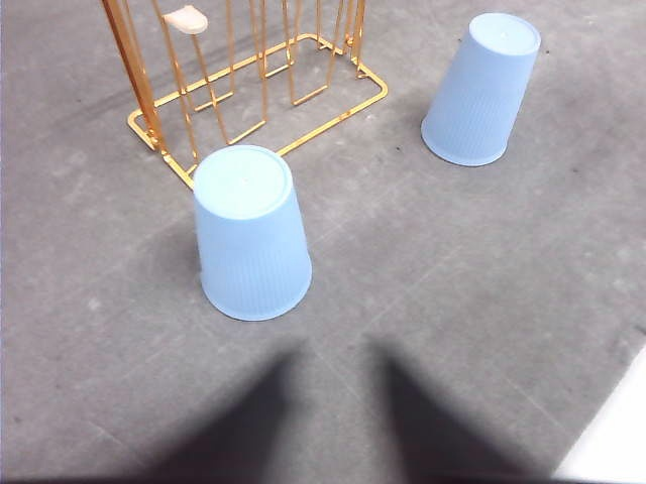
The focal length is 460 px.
<question>Need depth of the rack at [127, 61] from the camera. Answer in cm.</question>
<answer>The depth is 33.4 cm.</answer>
<question>Which would the camera see as farther away: point [338, 298] or point [218, 84]?</question>
<answer>That's point [218, 84].</answer>
<question>how far away is point [508, 62] from the camera in this shot
Answer in cm.</question>
<answer>35.2 cm, roughly.</answer>
<question>Let me know whether point [180, 299] is farther from the camera than 45 cm. Reply YES or NO.</question>
<answer>NO</answer>
<question>Is point [179, 235] at a shallower depth than point [318, 380]? Reply YES or NO.</question>
<answer>NO</answer>
<question>Now find how far point [338, 298] is from the rack at [127, 61]. Answer in cm.</question>
<answer>~23.3 cm</answer>
